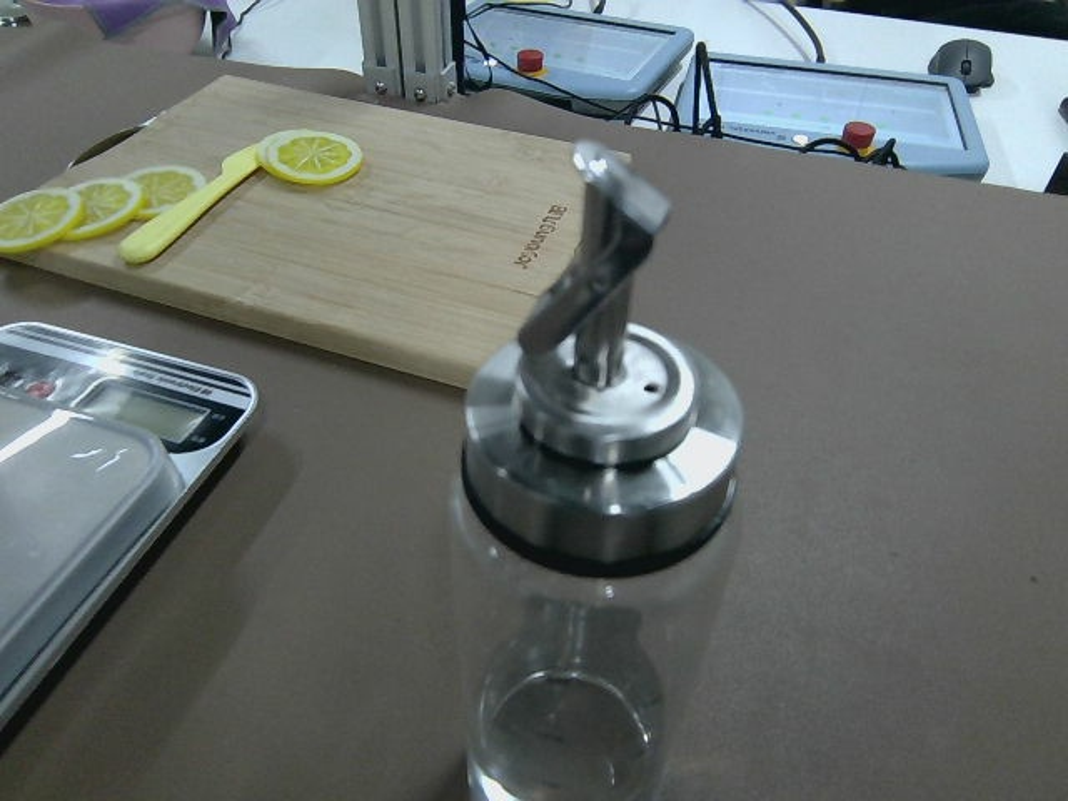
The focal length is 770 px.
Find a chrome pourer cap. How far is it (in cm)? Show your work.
Location: (606, 426)
Opposite edges: (520, 332), (740, 428)
Size in pixels = √((740 − 520)² + (428 − 332)²) = 240 px
Real size ≈ 4.3 cm
Distance from the camera = focal length × real size ÷ size in pixels = 770 × 4.3 ÷ 240 = 13.8 cm
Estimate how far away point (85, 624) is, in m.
0.265
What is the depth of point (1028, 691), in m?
0.277
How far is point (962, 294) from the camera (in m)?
0.449
